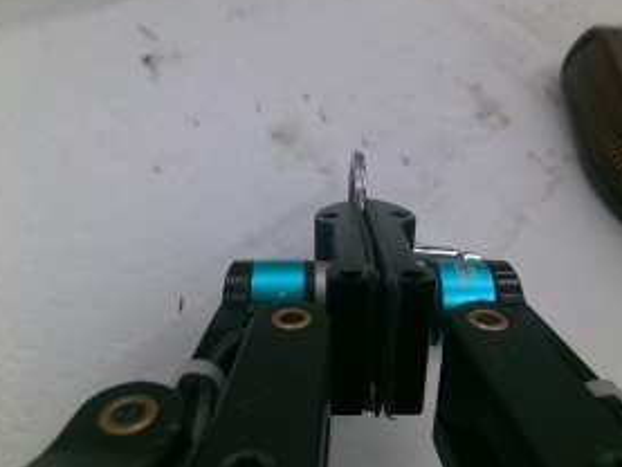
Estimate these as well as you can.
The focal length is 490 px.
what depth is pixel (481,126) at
0.17 m

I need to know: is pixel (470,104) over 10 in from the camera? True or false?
false

